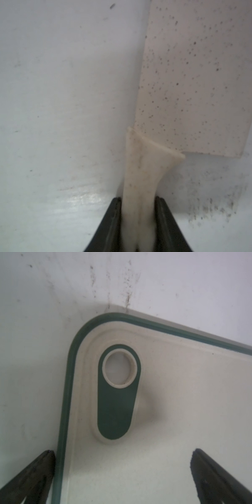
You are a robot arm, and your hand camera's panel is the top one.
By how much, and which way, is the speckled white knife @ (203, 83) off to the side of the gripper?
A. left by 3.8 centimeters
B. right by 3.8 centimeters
B
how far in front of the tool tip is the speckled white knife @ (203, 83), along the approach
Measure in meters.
0.017 meters
